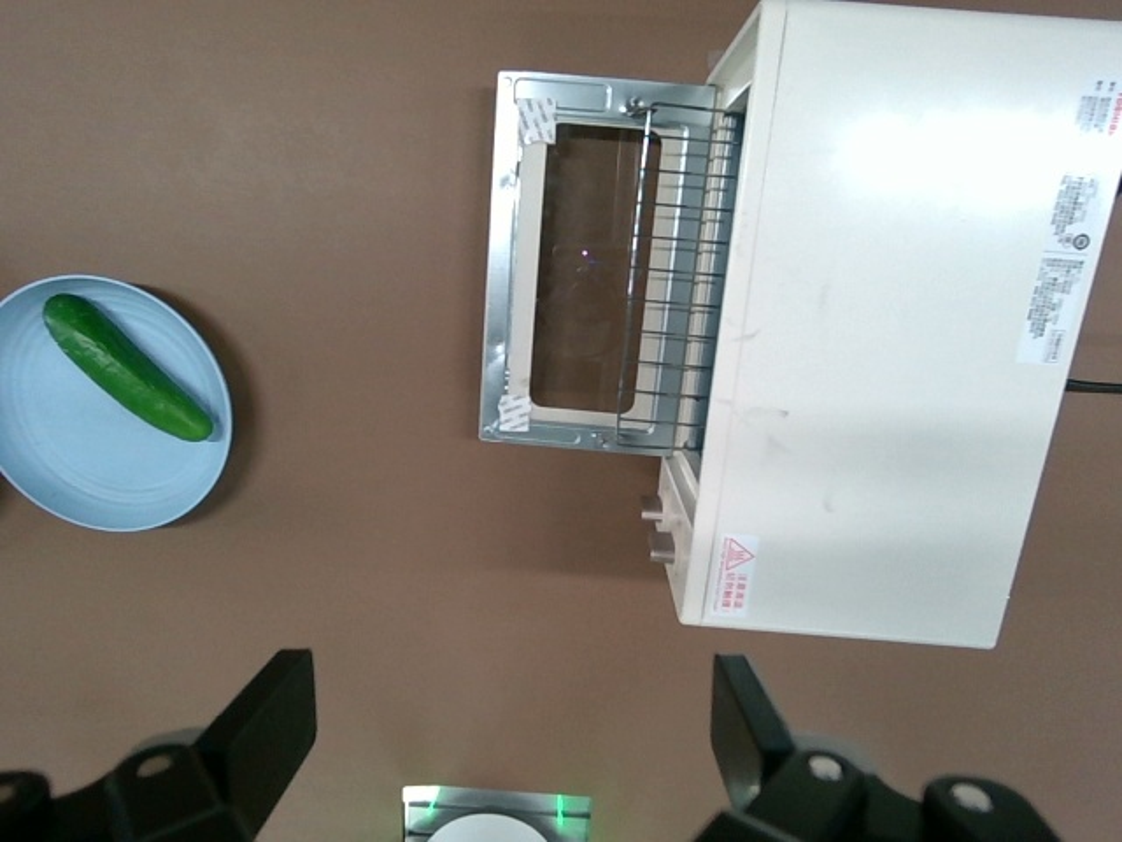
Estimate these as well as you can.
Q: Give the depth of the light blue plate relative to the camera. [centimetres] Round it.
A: 60
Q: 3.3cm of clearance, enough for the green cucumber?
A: No.
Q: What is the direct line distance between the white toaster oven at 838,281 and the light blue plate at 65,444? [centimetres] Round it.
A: 65
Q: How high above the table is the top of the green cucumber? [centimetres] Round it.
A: 4
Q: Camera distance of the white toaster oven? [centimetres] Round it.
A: 37
